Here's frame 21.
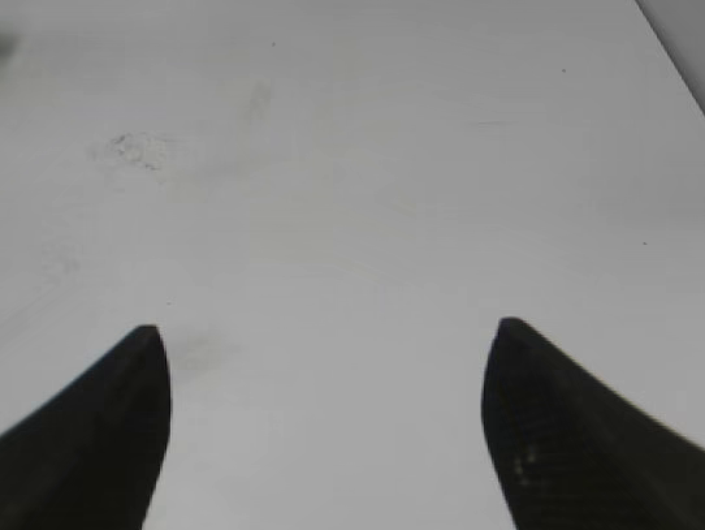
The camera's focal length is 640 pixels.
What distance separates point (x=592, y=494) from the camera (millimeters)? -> 84 millimeters
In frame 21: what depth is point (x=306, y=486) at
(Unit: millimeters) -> 322 millimeters
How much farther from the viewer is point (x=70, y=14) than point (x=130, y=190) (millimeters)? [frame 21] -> 118 millimeters
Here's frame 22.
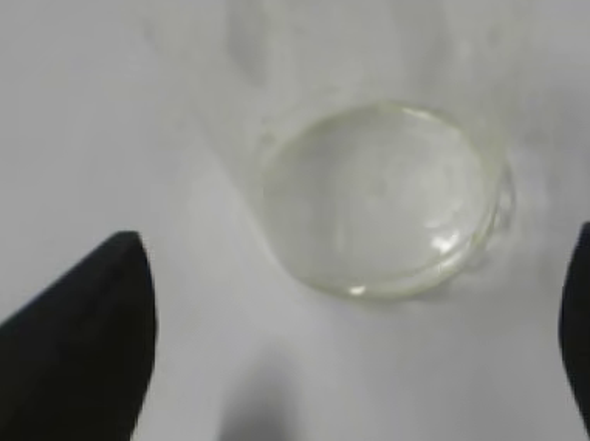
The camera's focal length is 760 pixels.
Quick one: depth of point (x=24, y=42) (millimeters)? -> 207 millimeters
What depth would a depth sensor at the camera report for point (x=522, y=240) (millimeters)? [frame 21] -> 407 millimeters
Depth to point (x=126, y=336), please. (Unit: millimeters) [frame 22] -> 111 millimeters
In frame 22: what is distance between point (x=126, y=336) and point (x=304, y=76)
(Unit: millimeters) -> 93 millimeters
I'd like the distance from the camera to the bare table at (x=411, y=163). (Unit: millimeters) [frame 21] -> 447 millimeters
